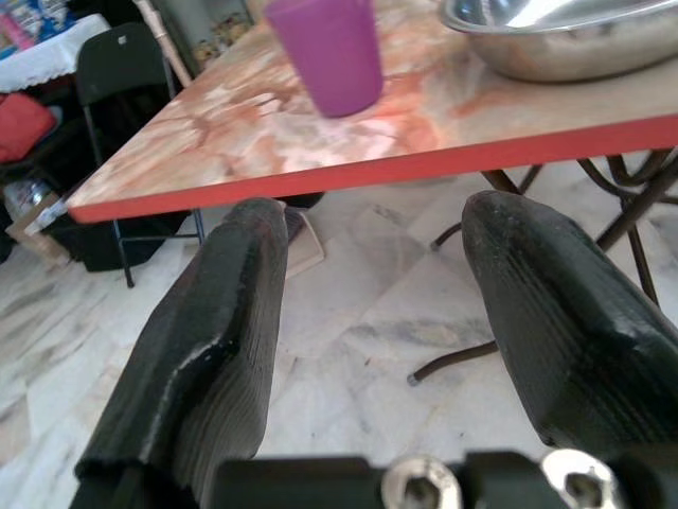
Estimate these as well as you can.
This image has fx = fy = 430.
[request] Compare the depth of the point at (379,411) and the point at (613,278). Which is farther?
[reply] Out of the point at (379,411) and the point at (613,278), the one further from the camera is the point at (379,411).
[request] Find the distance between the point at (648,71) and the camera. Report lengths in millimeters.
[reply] From where the picture was taken, the point at (648,71) is about 219 millimeters away.
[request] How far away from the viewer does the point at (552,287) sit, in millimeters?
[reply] In this image, the depth of the point at (552,287) is roughly 63 millimeters.
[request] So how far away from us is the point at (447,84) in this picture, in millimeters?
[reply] Seen from the camera, the point at (447,84) lies at a depth of 308 millimeters.
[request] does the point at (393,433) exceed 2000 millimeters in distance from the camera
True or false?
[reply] false
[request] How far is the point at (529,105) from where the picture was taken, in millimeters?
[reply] The point at (529,105) is at a depth of 243 millimeters.
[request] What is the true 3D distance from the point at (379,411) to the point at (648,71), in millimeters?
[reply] The real-world distance between the point at (379,411) and the point at (648,71) is approximately 796 millimeters.
